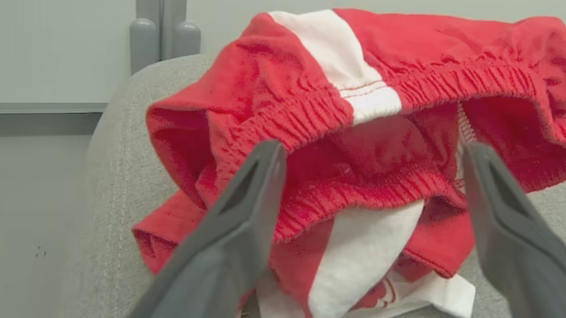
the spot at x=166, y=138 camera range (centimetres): 18.7
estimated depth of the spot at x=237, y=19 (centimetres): 77.4
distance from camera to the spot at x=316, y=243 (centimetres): 19.3
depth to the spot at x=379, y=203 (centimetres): 17.9
